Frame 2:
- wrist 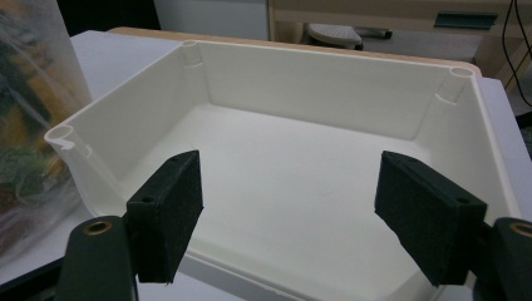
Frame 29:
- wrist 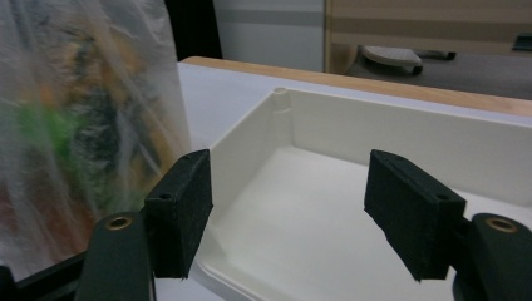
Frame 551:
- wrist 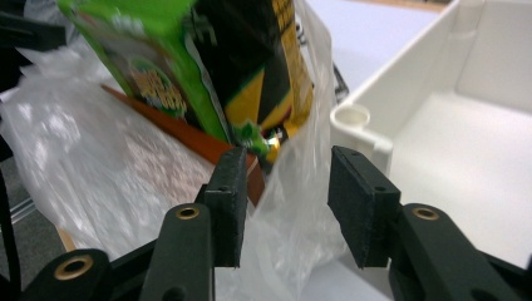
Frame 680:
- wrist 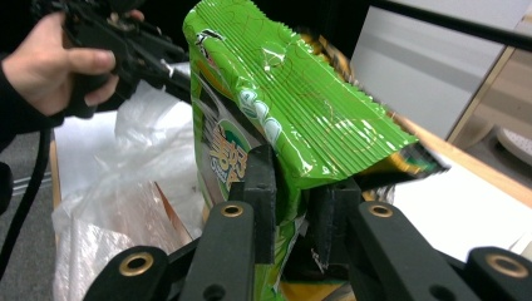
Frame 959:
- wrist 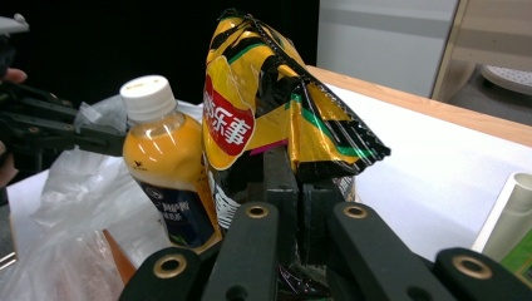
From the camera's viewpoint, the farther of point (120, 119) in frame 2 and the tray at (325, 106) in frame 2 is the tray at (325, 106) in frame 2.
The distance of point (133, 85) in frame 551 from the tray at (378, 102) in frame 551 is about 166 millimetres.
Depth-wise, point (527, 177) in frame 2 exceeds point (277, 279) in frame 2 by 56 millimetres.
